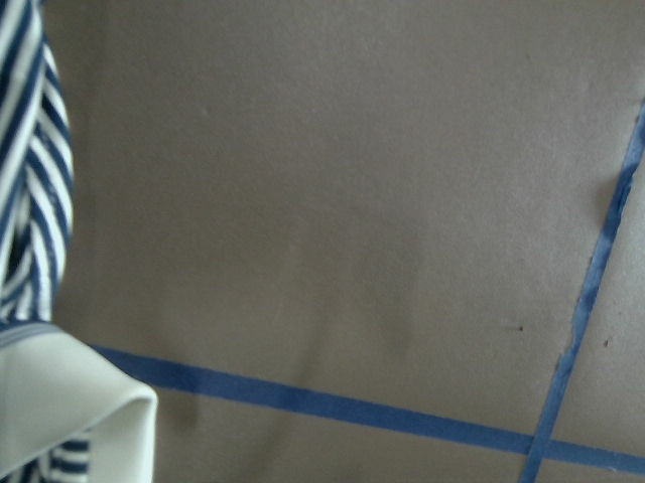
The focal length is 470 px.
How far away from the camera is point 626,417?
9.69 inches

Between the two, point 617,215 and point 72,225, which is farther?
point 617,215

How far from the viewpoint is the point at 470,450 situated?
21.2 centimetres

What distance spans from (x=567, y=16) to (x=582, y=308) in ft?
0.443

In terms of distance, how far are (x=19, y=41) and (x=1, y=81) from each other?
0.012 m

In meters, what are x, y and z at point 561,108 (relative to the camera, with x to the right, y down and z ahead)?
(0.107, -0.059, 0.209)

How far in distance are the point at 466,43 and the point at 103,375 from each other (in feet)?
0.588

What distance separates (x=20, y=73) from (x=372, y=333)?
14.6 centimetres

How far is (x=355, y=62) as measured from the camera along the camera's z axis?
0.571ft

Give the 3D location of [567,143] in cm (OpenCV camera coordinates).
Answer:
(11.1, -4.4, 21.3)

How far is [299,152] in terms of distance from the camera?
17.0cm

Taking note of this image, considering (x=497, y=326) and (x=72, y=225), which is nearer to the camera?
(x=72, y=225)

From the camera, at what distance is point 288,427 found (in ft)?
0.591

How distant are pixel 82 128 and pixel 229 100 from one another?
0.047 meters

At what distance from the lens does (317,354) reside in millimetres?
181

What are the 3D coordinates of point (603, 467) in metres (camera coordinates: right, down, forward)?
(0.146, 0.119, 0.243)

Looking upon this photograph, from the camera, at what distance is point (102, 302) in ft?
0.497

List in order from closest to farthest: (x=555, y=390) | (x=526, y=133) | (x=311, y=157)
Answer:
(x=311, y=157) < (x=526, y=133) < (x=555, y=390)

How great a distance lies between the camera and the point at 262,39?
0.530ft

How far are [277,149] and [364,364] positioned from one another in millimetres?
92

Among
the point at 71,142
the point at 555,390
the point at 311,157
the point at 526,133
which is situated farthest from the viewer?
the point at 555,390

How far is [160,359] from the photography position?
0.160 meters
